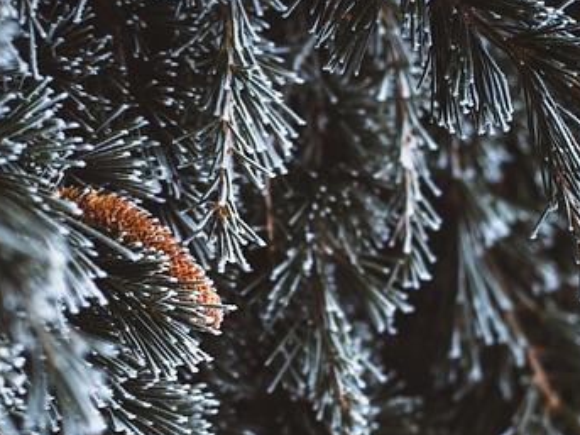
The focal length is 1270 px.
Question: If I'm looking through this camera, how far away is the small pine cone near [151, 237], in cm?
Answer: 38.8 centimeters

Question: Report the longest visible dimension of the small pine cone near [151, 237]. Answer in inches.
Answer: 2.4 inches

